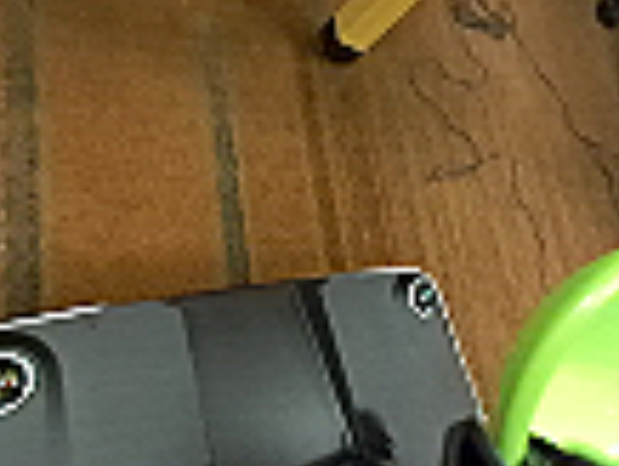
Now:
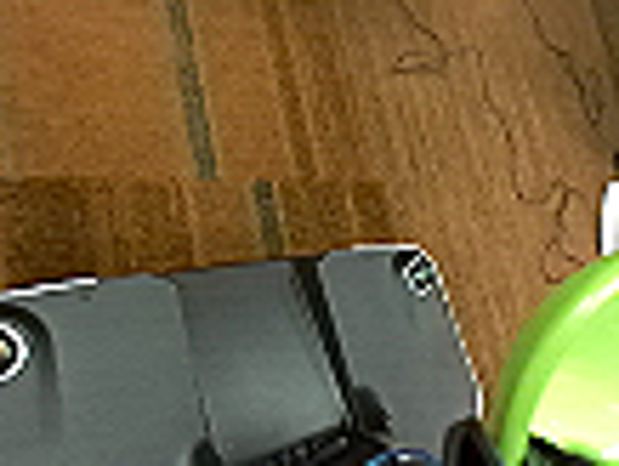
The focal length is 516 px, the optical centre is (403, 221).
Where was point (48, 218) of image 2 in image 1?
hidden
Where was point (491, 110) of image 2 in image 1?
[520, 208]
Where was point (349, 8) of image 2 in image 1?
[386, 116]
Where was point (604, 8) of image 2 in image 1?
out of view
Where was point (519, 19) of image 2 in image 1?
[549, 111]
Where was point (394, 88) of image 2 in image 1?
[428, 196]
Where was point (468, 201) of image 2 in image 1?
[498, 308]
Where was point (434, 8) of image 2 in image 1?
[468, 109]
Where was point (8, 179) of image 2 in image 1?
hidden
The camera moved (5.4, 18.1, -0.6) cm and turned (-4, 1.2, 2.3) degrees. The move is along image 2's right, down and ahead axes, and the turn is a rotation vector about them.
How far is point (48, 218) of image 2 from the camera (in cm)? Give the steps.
In image 1: hidden, so can't triangulate
Estimated depth: about 74.6 cm
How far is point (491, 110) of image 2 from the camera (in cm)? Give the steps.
In image 1: (520, 208)
Lens distortion: small
Corrected for the turn = (520, 208) rotated by (4, -1.2, -2.3) degrees = (508, 168)
Parallax in y = 168 - 110 = 58 px
Pixels from centre = 168 - 221 = -53 px
Depth = (focal length * move down - pixels from centre * move ahead) / parallax = (516 * 18.1 - (-53) * (-0.6)) / 58 = (9339.6 - 31.8) / 58 = 9307.8 / 58 = 160.5 cm
